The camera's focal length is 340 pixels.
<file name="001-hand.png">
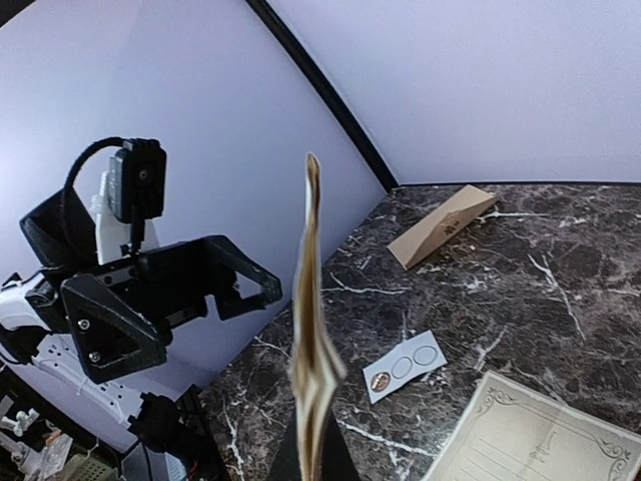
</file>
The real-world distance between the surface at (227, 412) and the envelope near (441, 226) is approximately 0.513 meters.
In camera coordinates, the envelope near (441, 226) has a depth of 0.563 meters.
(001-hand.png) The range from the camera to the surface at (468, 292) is 0.459 meters.
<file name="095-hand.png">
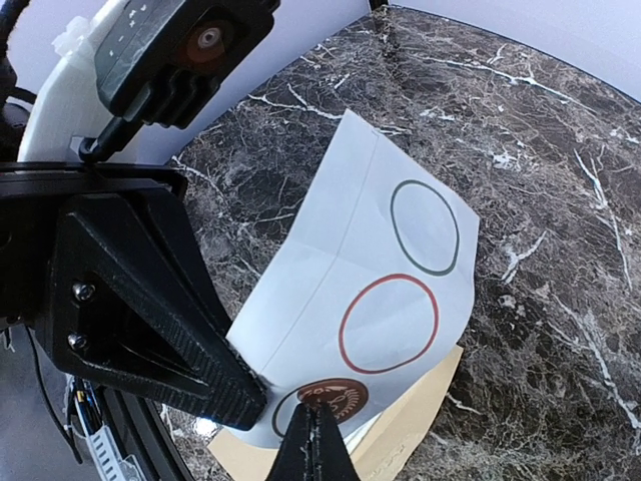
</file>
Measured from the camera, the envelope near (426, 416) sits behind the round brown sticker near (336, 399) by 0.132 meters.
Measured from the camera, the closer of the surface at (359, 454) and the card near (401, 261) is the card near (401, 261).
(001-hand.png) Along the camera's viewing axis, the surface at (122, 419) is 0.435 meters out.
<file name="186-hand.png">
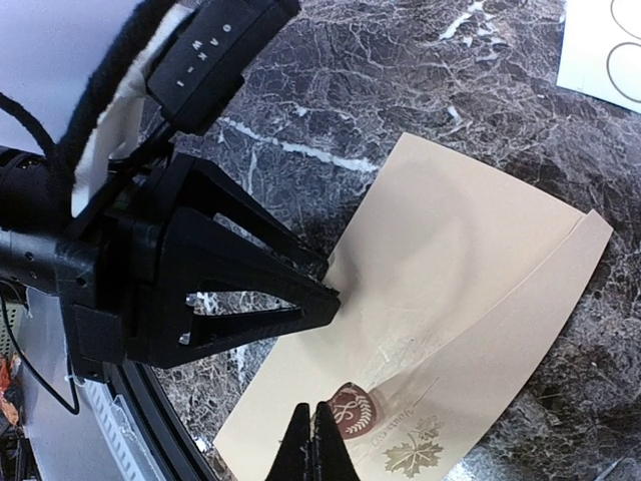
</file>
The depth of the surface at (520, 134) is 0.133 meters.
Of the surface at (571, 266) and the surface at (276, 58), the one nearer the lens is the surface at (571, 266).
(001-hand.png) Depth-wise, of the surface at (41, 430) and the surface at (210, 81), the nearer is the surface at (210, 81).
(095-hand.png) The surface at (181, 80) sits 0.085 meters from the camera.
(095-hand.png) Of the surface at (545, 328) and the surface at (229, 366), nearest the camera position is the surface at (229, 366).
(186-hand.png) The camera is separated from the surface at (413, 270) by 0.148 meters.
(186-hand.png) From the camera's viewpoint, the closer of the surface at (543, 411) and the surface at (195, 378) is the surface at (543, 411).
